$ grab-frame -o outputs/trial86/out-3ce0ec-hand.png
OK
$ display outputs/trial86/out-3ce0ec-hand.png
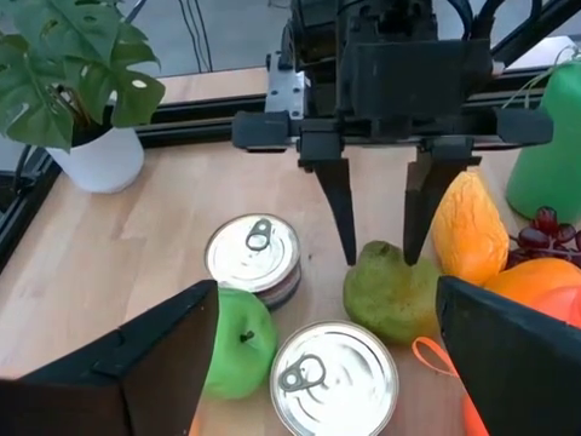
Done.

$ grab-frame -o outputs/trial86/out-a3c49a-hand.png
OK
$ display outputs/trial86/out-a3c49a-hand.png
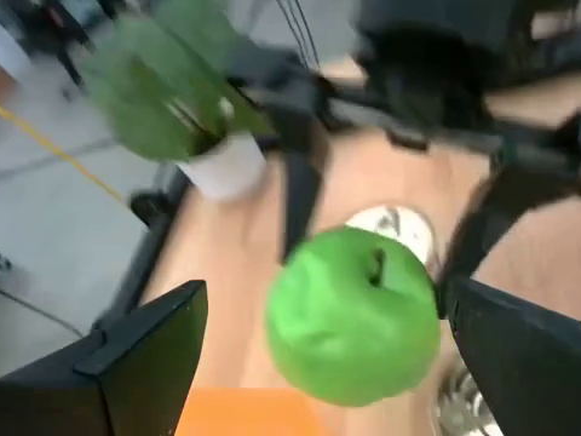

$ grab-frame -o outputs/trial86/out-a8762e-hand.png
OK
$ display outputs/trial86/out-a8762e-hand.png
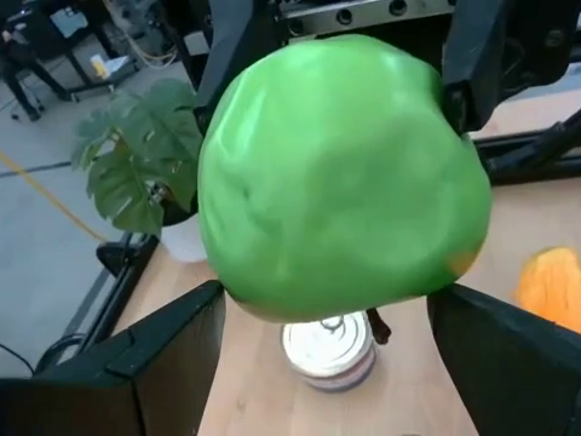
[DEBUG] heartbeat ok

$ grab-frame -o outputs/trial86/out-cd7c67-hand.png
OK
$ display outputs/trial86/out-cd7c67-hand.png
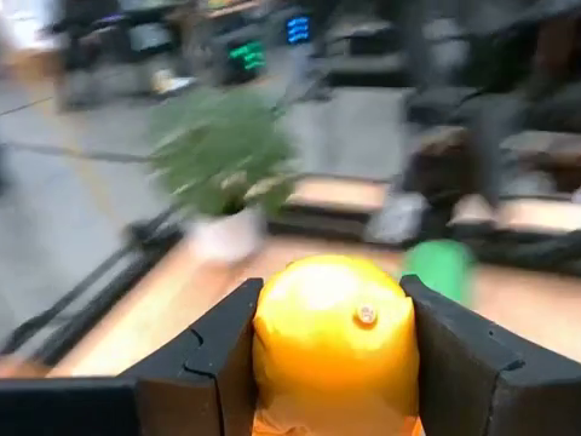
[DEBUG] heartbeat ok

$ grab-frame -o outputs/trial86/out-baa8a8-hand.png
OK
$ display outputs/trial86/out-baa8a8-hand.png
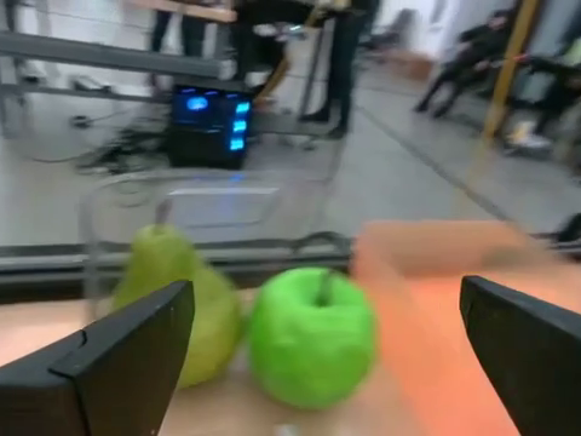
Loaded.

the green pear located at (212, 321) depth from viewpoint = 8.3 inches
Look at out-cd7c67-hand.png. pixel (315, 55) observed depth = 37.0 inches
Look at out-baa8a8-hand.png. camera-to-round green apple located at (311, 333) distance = 8.1 inches
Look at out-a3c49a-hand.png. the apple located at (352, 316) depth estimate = 5.5 inches
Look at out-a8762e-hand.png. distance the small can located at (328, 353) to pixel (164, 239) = 10.1 inches
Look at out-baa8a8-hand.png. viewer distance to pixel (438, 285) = 15.1 inches
